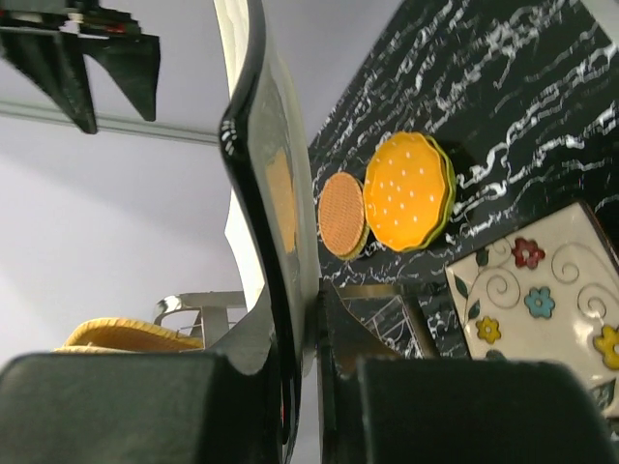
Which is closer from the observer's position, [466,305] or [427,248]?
[466,305]

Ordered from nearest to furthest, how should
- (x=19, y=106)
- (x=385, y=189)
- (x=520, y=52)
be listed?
(x=520, y=52) → (x=385, y=189) → (x=19, y=106)

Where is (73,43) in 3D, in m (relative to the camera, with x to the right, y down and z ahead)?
(-0.187, -0.151, 0.292)

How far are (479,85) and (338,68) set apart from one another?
1.287ft

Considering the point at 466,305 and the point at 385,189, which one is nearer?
the point at 466,305

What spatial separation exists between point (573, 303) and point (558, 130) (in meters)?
0.199

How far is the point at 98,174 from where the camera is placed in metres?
0.829

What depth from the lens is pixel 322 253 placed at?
0.953m

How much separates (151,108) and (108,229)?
0.477 meters

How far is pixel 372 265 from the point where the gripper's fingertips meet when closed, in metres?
0.623

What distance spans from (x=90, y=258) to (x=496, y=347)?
2.402ft

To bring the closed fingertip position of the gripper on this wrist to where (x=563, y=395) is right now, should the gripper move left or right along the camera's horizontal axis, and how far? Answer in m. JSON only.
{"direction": "right", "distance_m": 0.023}

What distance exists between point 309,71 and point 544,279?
654 mm

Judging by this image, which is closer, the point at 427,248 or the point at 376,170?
the point at 427,248

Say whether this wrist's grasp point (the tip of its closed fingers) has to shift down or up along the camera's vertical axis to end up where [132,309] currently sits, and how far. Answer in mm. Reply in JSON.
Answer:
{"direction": "down", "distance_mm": 126}

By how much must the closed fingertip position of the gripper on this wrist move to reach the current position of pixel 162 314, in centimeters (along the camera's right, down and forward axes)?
(-17.3, 7.3, 29.1)

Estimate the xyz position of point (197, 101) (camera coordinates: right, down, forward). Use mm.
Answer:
(-265, -315, 879)

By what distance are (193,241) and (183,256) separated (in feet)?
0.148

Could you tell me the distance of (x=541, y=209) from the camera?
45.3 cm

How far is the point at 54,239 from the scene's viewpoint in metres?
0.733

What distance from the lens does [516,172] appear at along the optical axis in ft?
1.584

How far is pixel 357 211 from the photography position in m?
0.763

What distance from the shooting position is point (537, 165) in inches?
18.09

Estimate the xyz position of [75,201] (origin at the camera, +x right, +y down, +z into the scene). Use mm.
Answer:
(-492, -71, 783)

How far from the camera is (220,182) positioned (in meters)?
0.955

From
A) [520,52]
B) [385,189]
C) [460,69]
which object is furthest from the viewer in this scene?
[385,189]

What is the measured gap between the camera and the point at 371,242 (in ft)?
2.506
